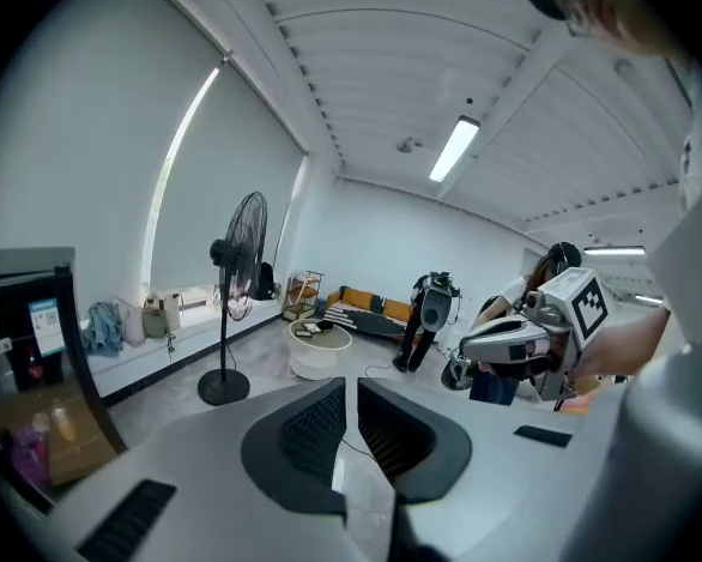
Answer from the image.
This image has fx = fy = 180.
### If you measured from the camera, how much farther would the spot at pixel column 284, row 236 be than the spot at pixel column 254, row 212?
5.0 ft

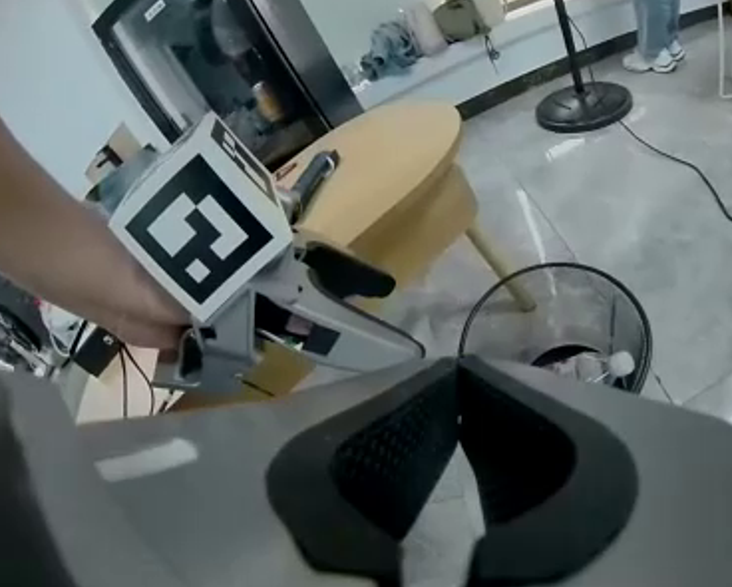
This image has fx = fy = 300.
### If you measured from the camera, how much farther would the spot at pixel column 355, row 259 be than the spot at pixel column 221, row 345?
0.3 ft

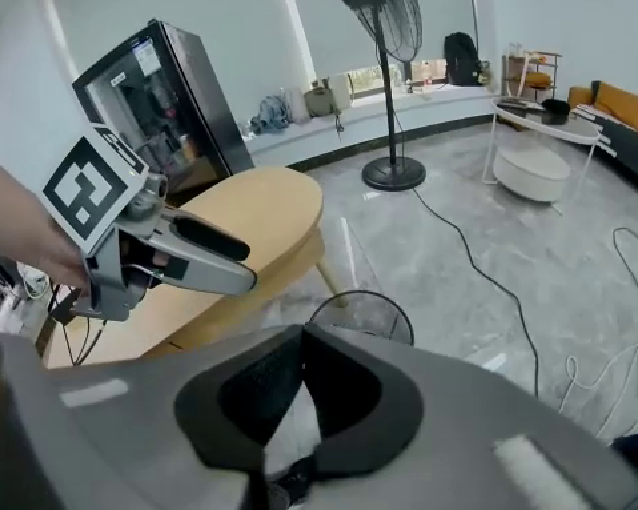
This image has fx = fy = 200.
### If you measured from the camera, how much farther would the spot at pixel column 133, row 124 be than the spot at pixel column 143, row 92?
0.2 ft

